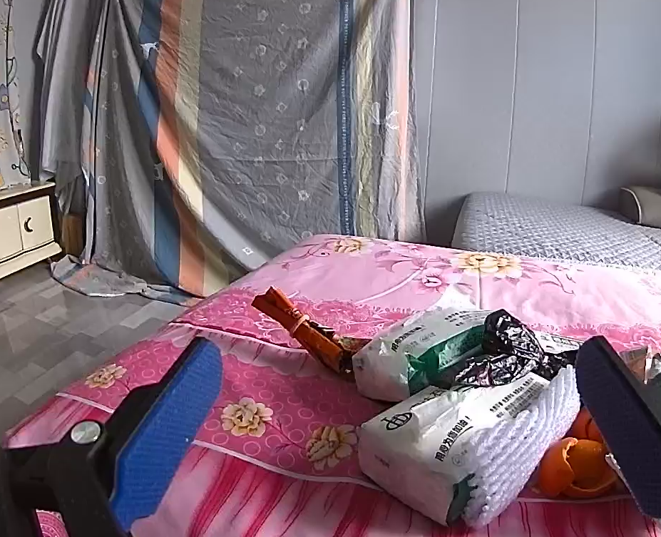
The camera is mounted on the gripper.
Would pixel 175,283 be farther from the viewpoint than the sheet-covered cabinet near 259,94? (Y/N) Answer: Y.
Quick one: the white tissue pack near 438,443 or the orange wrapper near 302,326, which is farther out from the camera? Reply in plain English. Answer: Measured from the camera, the farther of the orange wrapper near 302,326 and the white tissue pack near 438,443 is the orange wrapper.
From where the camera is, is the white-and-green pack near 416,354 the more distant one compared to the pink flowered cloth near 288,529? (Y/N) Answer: Y.
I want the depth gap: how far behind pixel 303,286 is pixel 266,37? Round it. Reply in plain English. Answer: The difference in camera distance, pixel 266,37 minus pixel 303,286, is 0.88 meters.
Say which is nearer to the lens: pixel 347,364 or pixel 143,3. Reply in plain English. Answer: Depth-wise, of pixel 347,364 and pixel 143,3, the nearer is pixel 347,364.
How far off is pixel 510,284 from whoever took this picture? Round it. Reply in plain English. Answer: The depth at pixel 510,284 is 0.65 meters.
